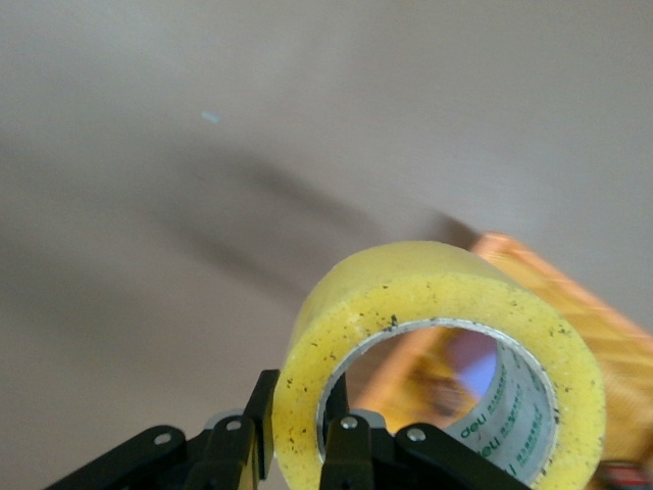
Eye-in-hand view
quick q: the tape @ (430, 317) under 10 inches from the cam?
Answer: Yes.
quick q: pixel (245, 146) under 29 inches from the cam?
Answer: Yes.
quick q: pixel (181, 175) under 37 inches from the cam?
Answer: Yes.
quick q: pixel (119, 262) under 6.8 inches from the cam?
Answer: No.
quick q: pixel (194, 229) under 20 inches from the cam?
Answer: Yes.
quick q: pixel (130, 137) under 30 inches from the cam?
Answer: Yes.
